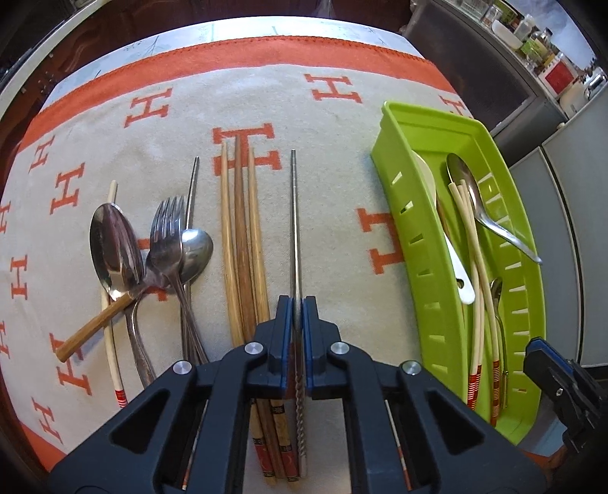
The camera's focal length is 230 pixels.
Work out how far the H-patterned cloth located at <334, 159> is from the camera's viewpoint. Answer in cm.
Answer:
Depth: 16.0 cm.
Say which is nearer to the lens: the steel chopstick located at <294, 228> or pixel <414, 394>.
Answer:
Pretty sure it's pixel <414, 394>.
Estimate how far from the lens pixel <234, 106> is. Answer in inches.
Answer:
It's 6.5 in away.
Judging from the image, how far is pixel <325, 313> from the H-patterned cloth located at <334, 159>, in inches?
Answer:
4.1 in or so.
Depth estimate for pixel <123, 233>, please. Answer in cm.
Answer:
The depth is 10.8 cm.
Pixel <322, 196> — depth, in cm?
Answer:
Roughly 15.0 cm from the viewpoint.
